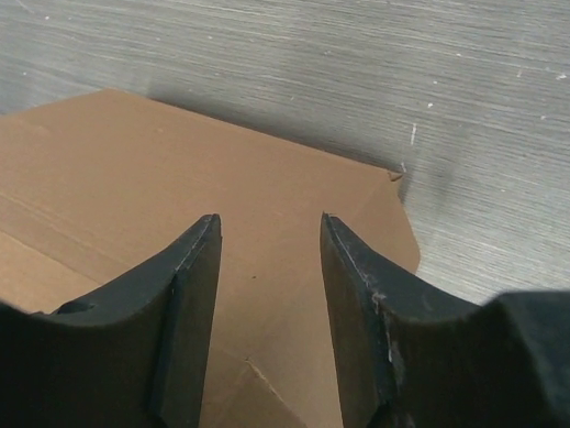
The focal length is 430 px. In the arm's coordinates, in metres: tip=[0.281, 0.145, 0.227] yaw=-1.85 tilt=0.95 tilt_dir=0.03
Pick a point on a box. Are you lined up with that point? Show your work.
Box: pixel (53, 197)
Where the gripper would land if it went straight down: (312, 209)
Gap right in the picture ≈ -0.115 m
Gap up in the picture ≈ 0.005 m
Picture right, in the arm's axes = (cos(yaw), sin(yaw)) = (cos(-1.85), sin(-1.85)) = (-0.276, -0.961)
Picture up, in the arm's axes = (-sin(yaw), cos(yaw)) = (0.961, -0.276)
Move = gap right × picture right + gap up × picture up = -0.115 × (-0.276, -0.961) + 0.005 × (0.961, -0.276) = (0.037, 0.109) m
Target = tip + move = (0.281, 0.145) + (0.037, 0.109) = (0.318, 0.254) m
Distance to move = √(0.037² + 0.109²) = 0.115 m
Lined up (within 0.02 m)? 0.115 ≥ 0.02, so no
